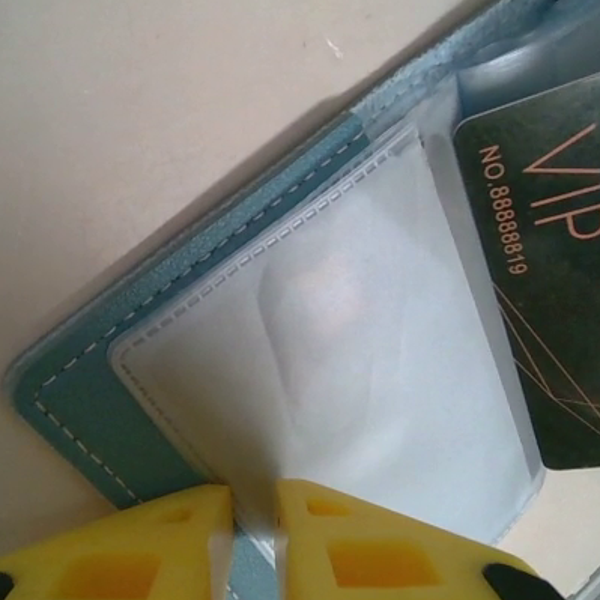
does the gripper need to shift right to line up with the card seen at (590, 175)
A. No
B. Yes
B.

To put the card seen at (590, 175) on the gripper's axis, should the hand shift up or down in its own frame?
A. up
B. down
A.

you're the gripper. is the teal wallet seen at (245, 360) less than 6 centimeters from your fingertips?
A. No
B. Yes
B.

